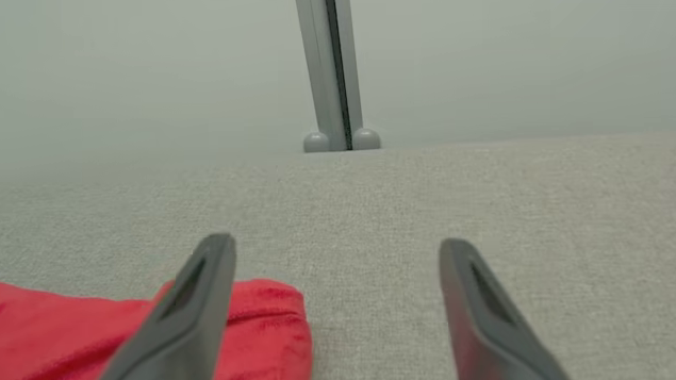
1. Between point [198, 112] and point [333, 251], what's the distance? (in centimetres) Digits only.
49.7
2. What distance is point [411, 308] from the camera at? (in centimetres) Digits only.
26.9
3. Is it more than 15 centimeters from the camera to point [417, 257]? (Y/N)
Y
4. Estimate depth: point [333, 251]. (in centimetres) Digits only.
31.9
